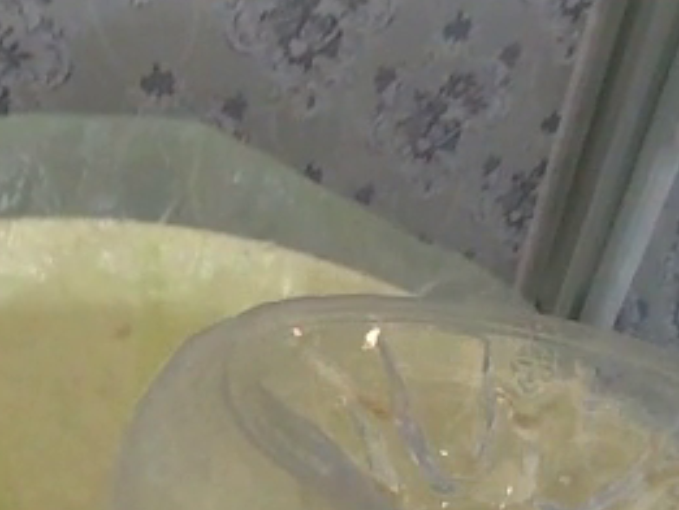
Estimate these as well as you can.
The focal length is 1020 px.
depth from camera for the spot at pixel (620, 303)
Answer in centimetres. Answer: It's about 52.0 centimetres away.
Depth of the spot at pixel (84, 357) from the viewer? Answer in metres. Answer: It's about 0.222 metres away.
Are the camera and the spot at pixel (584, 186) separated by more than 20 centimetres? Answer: Yes.
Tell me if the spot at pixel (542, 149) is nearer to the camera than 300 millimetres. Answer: No.
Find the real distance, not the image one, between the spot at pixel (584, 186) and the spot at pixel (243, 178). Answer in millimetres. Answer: Close to 298 millimetres.
